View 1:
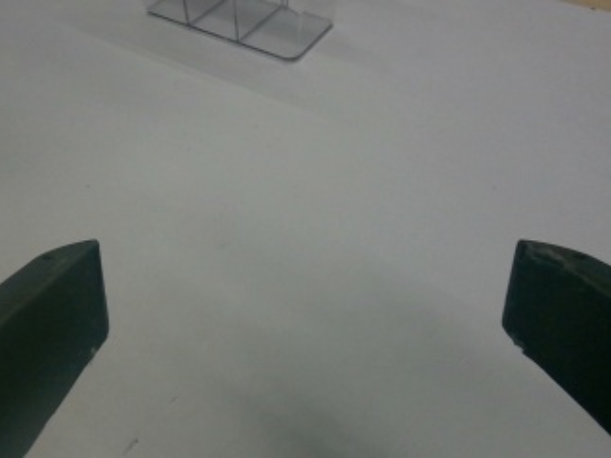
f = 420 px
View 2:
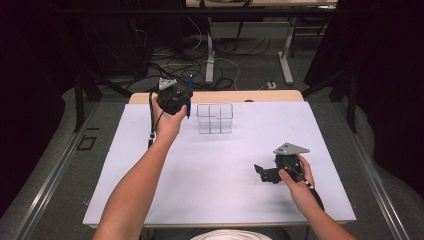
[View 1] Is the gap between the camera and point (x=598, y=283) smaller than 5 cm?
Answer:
No.
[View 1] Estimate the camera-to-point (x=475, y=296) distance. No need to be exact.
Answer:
17 cm.
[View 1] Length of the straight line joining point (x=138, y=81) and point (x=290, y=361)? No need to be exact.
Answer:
19 cm.
